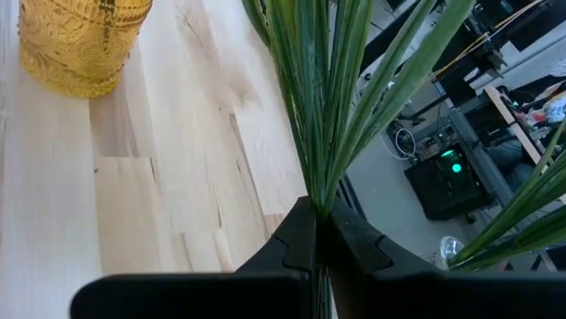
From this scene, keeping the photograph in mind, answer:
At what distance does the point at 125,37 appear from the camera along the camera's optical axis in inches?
7.89

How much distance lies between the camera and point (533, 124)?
8.105ft

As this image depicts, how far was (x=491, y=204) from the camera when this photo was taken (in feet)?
6.934

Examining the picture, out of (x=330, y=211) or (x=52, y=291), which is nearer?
(x=330, y=211)

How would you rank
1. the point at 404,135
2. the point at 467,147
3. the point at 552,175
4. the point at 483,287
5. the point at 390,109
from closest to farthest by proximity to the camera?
the point at 483,287
the point at 390,109
the point at 552,175
the point at 467,147
the point at 404,135

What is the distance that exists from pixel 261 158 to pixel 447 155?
8.056 feet

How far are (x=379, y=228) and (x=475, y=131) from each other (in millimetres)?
1325

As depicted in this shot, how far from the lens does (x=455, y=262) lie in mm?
171

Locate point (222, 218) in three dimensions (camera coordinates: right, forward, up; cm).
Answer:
(-5.0, 24.7, -4.9)

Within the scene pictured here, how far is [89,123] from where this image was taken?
217 mm

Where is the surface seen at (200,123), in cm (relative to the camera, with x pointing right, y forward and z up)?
(-7.8, 28.2, 3.4)

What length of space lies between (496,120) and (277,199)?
106.54 inches

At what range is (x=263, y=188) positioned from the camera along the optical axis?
0.952ft

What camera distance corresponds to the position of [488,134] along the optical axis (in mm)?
2337

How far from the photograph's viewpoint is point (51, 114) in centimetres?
20.4

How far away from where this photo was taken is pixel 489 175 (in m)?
2.117

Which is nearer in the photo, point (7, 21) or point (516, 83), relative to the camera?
point (7, 21)

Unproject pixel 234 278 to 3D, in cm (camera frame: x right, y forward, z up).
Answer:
(-0.6, 3.4, -1.4)

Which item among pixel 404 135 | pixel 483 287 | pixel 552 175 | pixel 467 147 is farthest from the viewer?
pixel 404 135

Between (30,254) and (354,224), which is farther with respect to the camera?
(30,254)

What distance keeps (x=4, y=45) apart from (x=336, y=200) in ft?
0.834

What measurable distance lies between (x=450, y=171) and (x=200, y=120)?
2471 millimetres

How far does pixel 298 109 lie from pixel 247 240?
180 mm
